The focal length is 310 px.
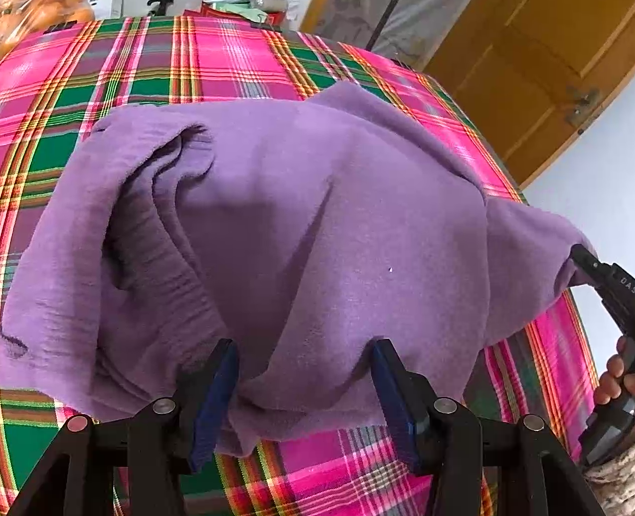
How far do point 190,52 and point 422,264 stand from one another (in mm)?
330

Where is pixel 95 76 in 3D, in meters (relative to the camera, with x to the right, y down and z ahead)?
(-0.214, -0.180, 0.205)

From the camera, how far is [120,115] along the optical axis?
137mm

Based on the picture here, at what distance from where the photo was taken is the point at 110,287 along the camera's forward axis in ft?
0.360

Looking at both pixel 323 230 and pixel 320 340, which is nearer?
pixel 320 340

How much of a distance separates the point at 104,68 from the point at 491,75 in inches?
57.44

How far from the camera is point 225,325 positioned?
0.126 meters

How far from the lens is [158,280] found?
0.116 m

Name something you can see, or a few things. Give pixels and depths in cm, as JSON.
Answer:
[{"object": "purple fleece garment", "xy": [289, 222], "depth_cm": 14.4}]

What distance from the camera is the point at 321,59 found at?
363 millimetres

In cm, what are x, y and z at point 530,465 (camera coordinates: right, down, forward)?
(5.0, 4.8, 4.7)

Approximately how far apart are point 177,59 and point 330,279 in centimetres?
29.8

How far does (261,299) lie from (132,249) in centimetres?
6.1

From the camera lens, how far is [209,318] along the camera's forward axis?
4.82 inches

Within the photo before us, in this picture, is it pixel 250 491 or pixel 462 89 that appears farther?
pixel 462 89

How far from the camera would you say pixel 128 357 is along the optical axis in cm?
10.5

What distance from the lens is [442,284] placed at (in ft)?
0.473

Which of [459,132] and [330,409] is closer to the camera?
[330,409]
